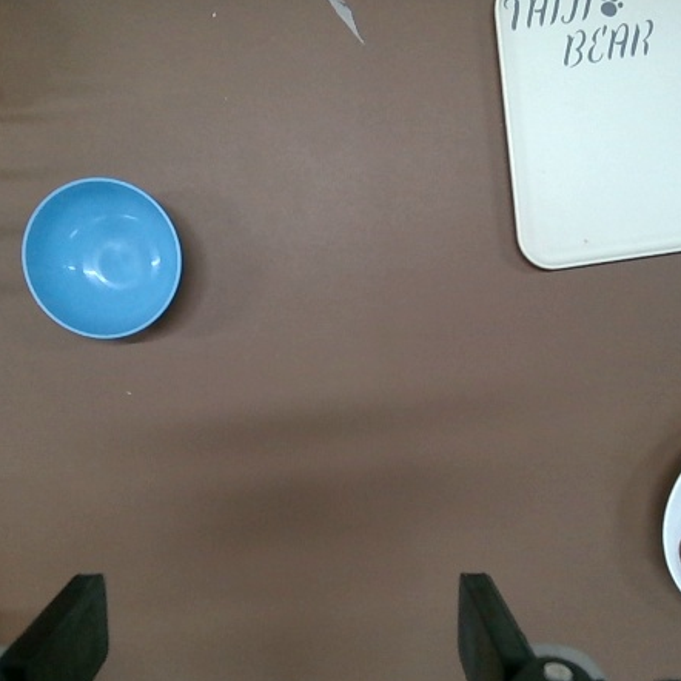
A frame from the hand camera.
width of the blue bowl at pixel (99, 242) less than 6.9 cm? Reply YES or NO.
NO

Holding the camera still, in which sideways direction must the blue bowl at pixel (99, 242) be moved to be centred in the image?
Right

